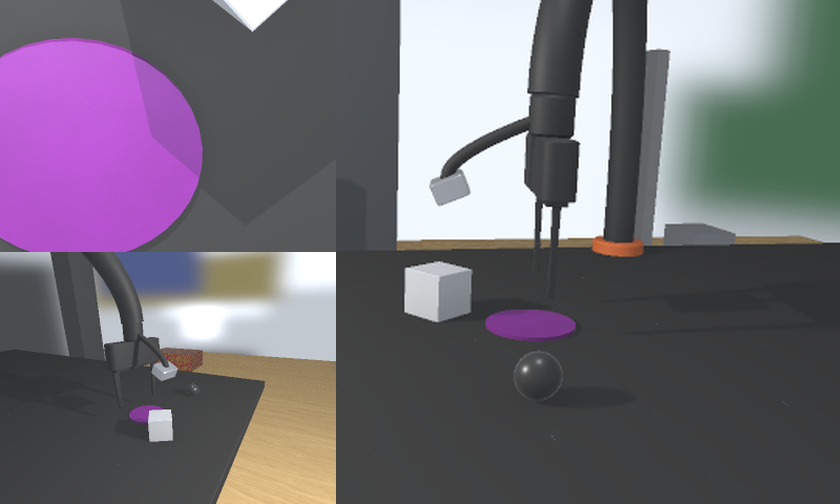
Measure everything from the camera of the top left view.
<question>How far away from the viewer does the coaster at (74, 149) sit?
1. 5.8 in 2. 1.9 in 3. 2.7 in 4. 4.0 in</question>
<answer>1</answer>
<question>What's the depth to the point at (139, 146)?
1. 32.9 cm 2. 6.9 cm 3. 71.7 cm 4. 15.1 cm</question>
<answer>4</answer>
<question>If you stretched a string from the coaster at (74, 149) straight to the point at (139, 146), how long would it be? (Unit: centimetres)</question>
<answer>2.5 cm</answer>
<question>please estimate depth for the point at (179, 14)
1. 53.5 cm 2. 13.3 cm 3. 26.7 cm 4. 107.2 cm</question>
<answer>2</answer>
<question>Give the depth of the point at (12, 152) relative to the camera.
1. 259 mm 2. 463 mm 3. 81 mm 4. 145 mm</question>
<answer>4</answer>
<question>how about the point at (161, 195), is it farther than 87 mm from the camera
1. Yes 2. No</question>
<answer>1</answer>
